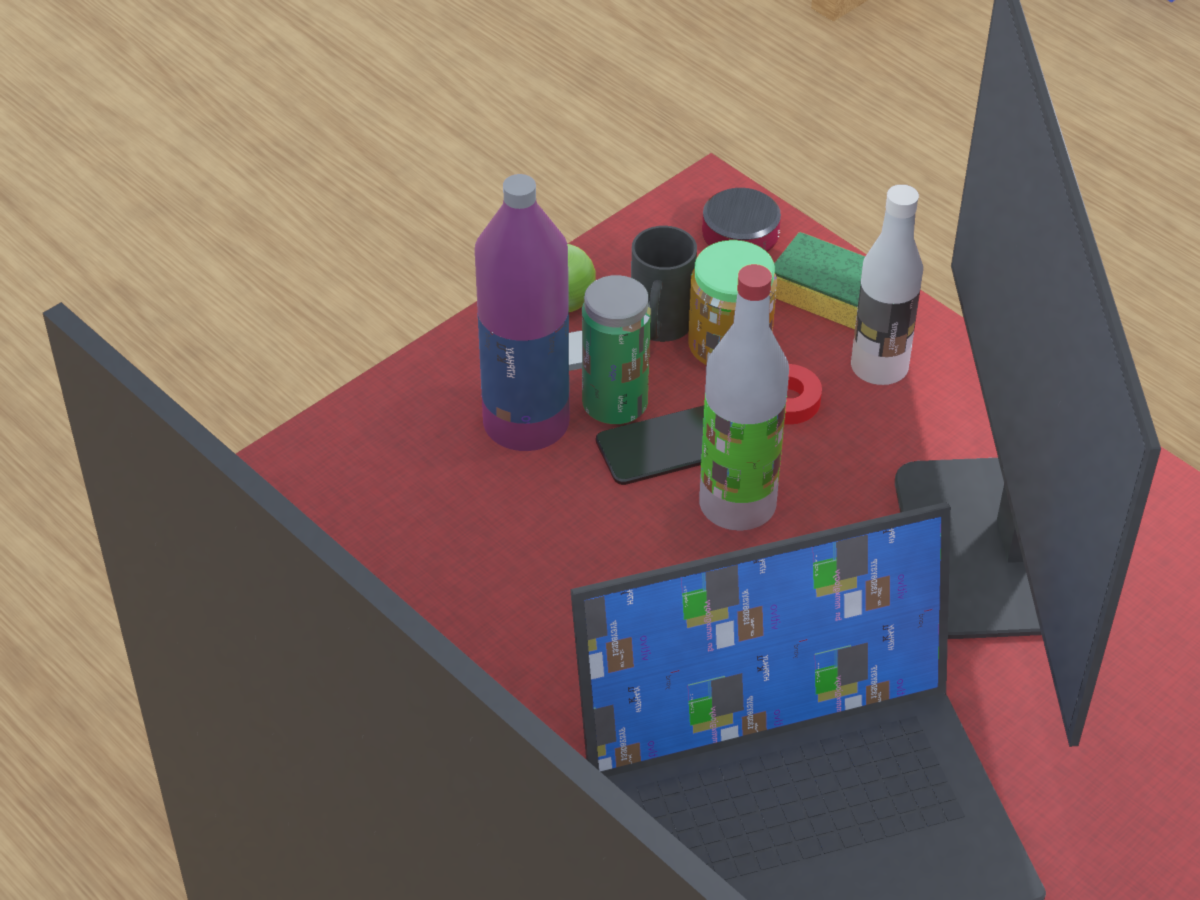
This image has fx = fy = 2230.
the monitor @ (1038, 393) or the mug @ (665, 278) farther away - The mug
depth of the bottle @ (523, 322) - 2.1 metres
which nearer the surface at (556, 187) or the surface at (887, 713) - The surface at (887, 713)
